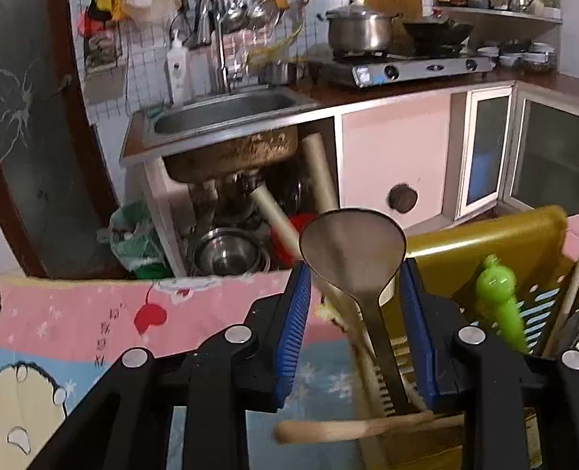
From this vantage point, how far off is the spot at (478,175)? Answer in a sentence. The distance between the lens and the spot at (478,175) is 1386 mm.
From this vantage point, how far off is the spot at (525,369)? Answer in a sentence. The distance between the lens and the spot at (525,369) is 61 mm.
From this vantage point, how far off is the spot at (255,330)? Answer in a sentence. The distance between the lens and the spot at (255,330) is 91 mm.
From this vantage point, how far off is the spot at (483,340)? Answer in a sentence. The distance between the lens and the spot at (483,340) is 70 mm.
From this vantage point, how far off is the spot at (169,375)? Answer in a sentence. The distance between the lens and the spot at (169,375) is 76 mm.
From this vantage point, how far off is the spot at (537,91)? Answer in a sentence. The distance between the lens and the spot at (537,91) is 1080 mm.
